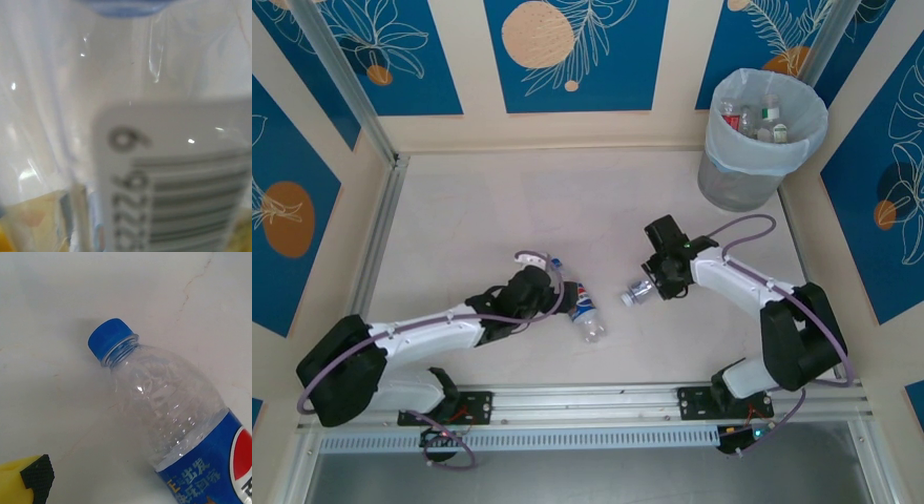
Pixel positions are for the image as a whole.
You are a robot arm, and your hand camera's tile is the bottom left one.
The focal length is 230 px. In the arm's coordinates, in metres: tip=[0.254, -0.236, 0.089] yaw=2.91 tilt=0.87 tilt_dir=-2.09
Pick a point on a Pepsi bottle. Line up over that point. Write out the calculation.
Pepsi bottle: at (187, 422)
Going straight down, the gripper lands at: (129, 468)
Error right in the picture ≈ 0.023 m
Error up in the picture ≈ 0.023 m
Picture right, in the arm's axes = (cos(yaw), sin(yaw)) = (cos(2.91), sin(2.91)) = (-0.973, 0.230)
Picture up, in the arm's axes = (-sin(yaw), cos(yaw)) = (-0.230, -0.973)
Move = error right × picture right + error up × picture up = 0.023 × (-0.973, 0.230) + 0.023 × (-0.230, -0.973) = (-0.028, -0.017) m
Goal = tip + move = (0.254, -0.236) + (-0.028, -0.017) = (0.226, -0.253) m
Distance to move = √((-0.028)² + (-0.017)²) = 0.033 m
Lined up already (within 0.02 m)? 0.033 ≥ 0.02, so no
